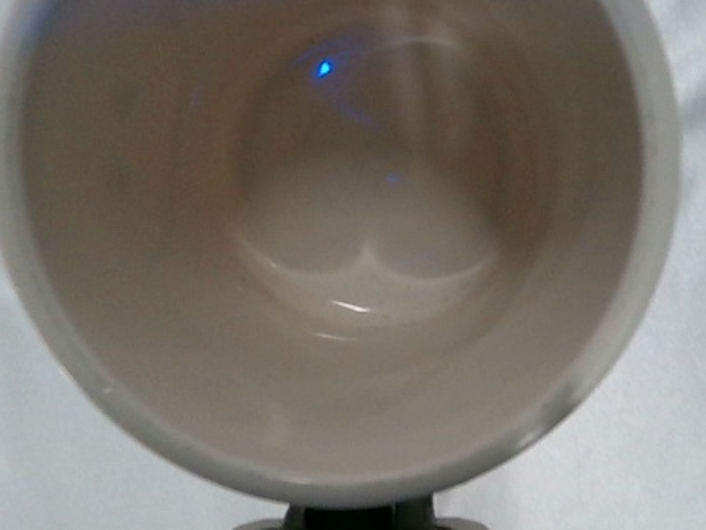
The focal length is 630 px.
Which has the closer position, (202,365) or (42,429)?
(202,365)

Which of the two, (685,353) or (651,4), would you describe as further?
(685,353)

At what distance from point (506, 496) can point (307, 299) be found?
164 millimetres

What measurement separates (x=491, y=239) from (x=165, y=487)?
0.208 m

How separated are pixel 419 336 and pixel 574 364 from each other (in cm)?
4.7

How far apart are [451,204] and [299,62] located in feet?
0.175

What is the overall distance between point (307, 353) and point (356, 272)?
3.6cm

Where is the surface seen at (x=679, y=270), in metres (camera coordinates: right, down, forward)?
(0.132, 0.002, 0.243)

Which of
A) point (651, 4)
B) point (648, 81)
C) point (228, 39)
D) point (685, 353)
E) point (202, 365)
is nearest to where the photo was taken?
point (202, 365)

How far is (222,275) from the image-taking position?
145 mm

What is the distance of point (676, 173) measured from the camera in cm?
22.4

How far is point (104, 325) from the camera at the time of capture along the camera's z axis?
102 millimetres

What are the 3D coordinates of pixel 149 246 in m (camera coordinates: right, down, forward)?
(-0.039, -0.004, 0.124)

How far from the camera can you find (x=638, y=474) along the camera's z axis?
0.262 m

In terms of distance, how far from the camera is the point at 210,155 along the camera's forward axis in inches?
5.93

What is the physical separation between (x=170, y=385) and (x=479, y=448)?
51 mm

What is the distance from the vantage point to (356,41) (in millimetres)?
157

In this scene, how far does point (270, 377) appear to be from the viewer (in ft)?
0.396

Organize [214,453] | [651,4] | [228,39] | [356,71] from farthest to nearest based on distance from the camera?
[651,4], [356,71], [228,39], [214,453]

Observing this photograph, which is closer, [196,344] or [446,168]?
[196,344]

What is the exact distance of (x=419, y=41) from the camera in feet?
0.511

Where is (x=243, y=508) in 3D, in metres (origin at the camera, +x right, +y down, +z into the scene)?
(-0.050, 0.111, 0.290)

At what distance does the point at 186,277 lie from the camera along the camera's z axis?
0.430ft
